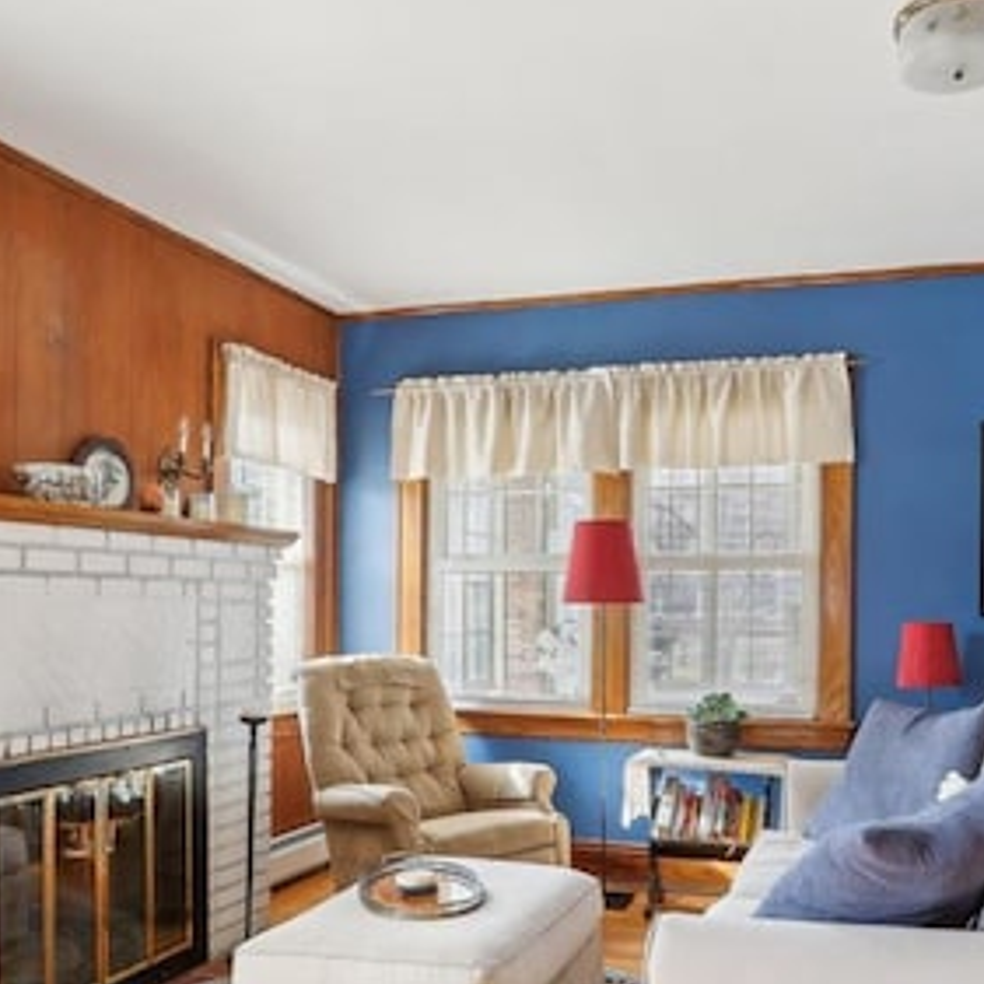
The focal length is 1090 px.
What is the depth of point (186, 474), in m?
3.833
